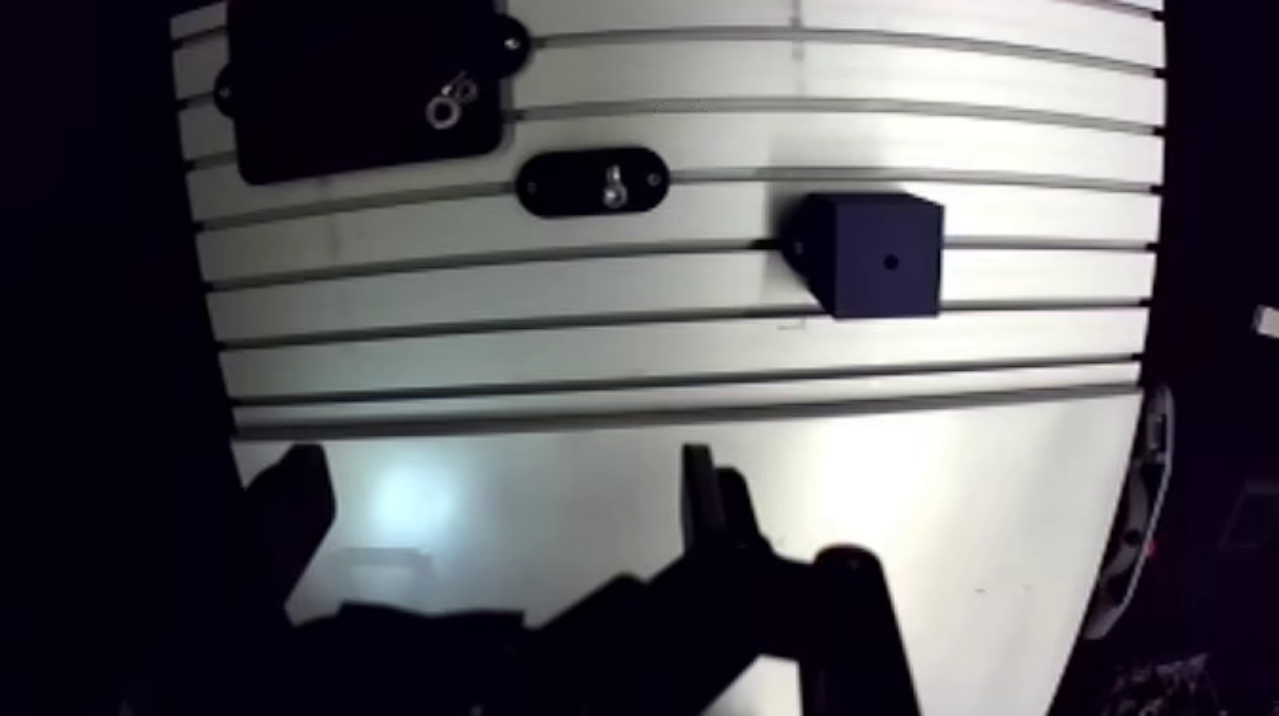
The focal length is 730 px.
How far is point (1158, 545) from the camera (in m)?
1.737
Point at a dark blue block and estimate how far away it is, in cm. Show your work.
Position in the image: (859, 237)
Opposite edges: (863, 195), (863, 317)
Size in pixels = 317 − 195 = 122 px
Real size ≈ 7.8 cm
Distance = focal length × real size / size in pixels = 730 × 7.8 / 122 = 46.7 cm
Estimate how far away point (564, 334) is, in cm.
53.1
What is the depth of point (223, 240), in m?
0.502
